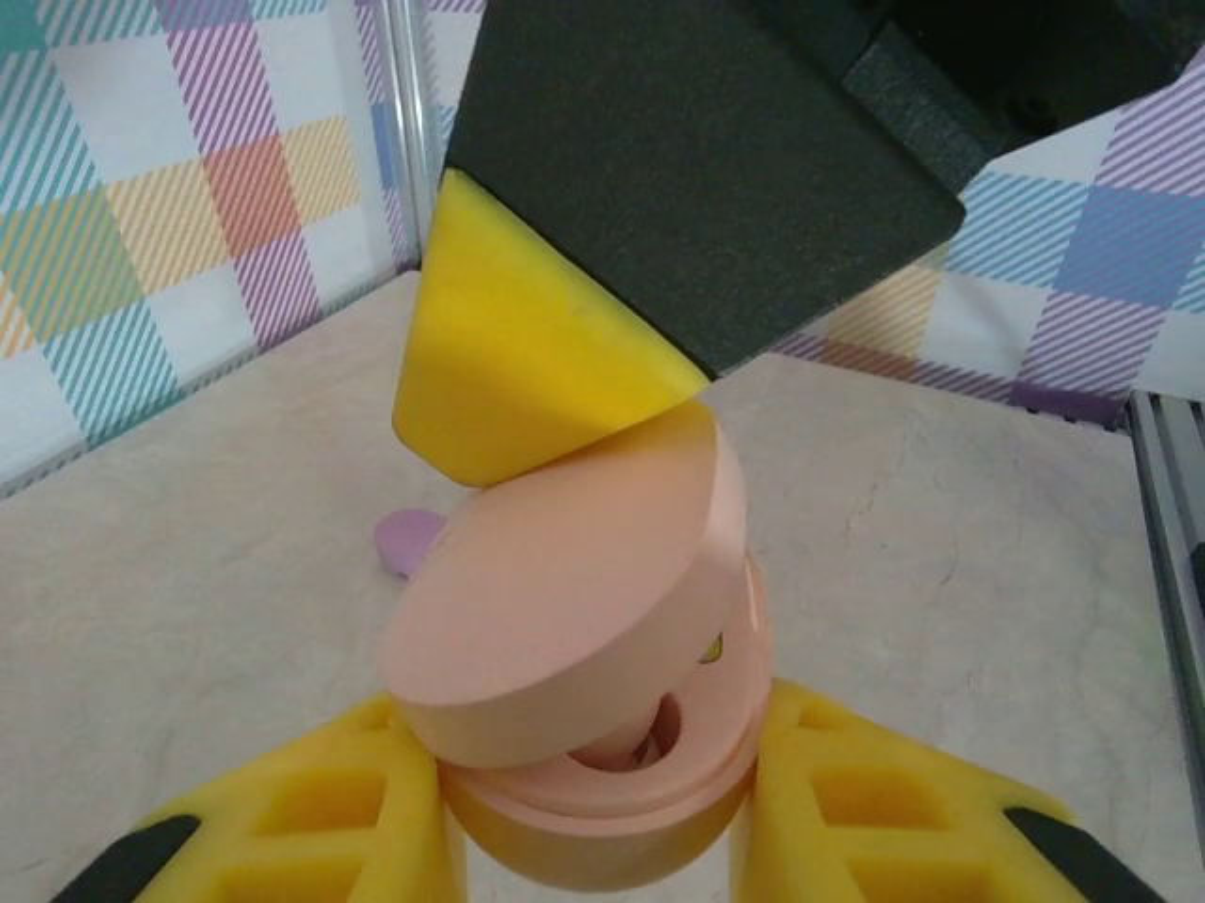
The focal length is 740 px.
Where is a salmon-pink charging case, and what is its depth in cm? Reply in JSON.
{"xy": [575, 649], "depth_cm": 5.9}
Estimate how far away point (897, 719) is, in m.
0.373
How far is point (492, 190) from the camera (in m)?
0.070
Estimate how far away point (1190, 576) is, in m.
0.452
